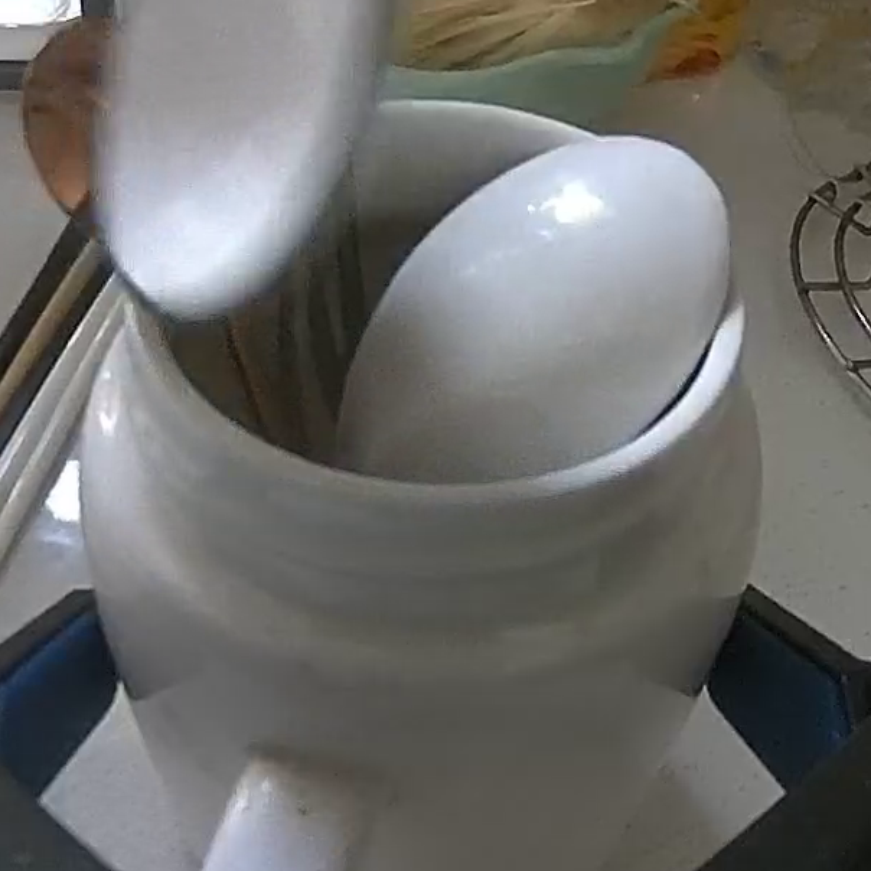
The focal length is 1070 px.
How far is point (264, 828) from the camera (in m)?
0.091
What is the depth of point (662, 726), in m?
0.107
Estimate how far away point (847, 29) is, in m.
0.390
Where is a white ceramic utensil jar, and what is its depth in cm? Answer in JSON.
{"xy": [385, 688], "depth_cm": 8.8}
